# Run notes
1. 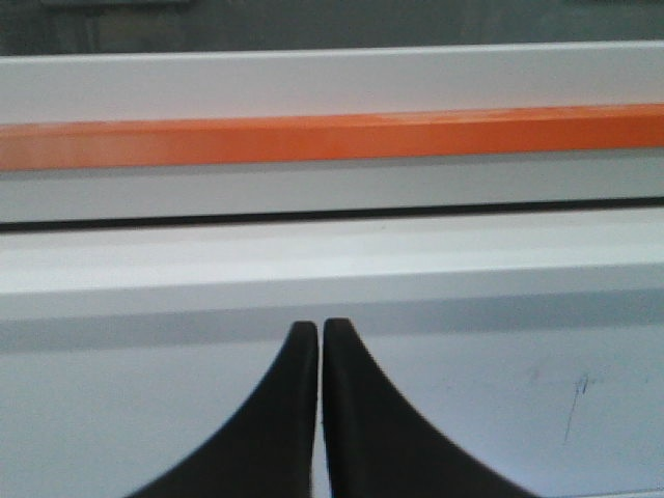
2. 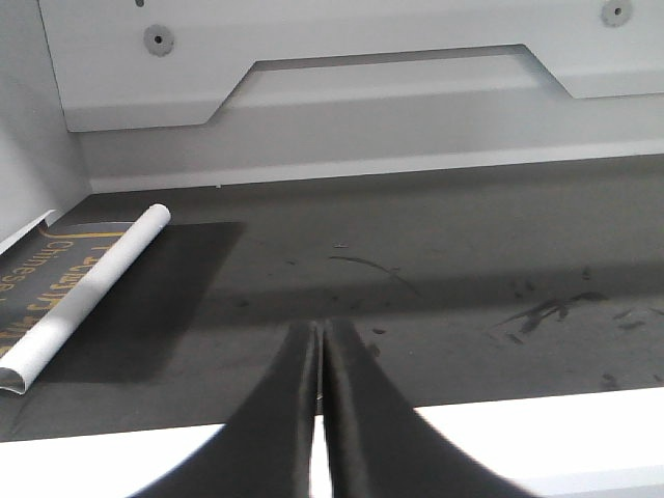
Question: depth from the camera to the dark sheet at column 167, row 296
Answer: About 60.1 cm from the camera.

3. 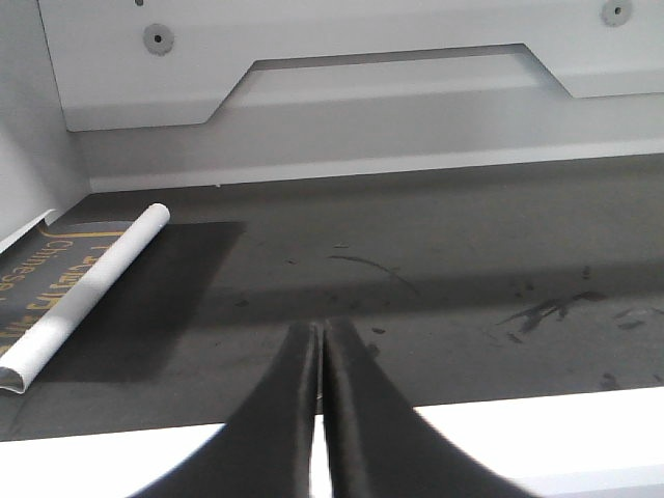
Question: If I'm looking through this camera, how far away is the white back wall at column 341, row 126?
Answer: Its depth is about 101.3 cm.

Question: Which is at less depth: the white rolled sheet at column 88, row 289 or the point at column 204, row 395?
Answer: The point at column 204, row 395 sits closer.

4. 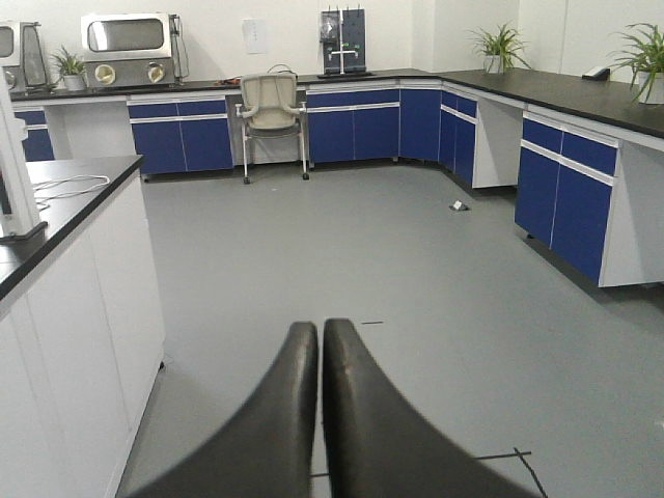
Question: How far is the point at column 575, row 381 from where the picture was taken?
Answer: The point at column 575, row 381 sits about 168.2 cm away.

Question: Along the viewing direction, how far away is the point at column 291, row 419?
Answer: The point at column 291, row 419 sits about 7.6 cm away.

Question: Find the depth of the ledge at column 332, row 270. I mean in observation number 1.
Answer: I'd say 29.9 cm.

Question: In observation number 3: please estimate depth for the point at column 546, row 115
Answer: That's 101.7 cm.

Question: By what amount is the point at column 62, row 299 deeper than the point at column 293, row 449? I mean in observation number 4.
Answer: It's 102.4 cm farther away.

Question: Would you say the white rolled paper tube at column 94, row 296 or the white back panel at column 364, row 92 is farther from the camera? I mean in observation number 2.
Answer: It's the white back panel.

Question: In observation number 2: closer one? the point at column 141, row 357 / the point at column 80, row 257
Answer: The point at column 141, row 357 sits closer.

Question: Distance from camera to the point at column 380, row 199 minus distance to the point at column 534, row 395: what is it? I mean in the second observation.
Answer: Roughly 48.6 cm farther from the camera.

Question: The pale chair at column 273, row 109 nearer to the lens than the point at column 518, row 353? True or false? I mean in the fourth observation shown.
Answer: False.

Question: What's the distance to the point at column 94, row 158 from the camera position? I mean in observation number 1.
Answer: 30.3 cm.

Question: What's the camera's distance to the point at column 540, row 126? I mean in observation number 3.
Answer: It's about 102.5 cm away.

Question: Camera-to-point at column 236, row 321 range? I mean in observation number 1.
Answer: I'd say 31.0 cm.

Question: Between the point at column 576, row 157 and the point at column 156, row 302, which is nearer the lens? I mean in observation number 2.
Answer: That would be the point at column 156, row 302.

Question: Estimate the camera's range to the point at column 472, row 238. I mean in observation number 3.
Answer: The point at column 472, row 238 sits about 70.8 cm away.

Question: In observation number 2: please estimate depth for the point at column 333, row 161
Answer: That's 104.3 cm.

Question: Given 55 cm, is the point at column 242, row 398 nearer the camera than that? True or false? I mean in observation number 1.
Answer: True.

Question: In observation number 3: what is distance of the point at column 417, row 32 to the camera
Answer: It's roughly 94.0 cm from the lens.

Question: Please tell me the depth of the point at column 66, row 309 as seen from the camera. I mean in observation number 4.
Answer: Depth: 111.3 cm.

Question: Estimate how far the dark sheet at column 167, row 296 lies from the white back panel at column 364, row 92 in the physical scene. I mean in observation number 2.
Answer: roughly 58.1 cm

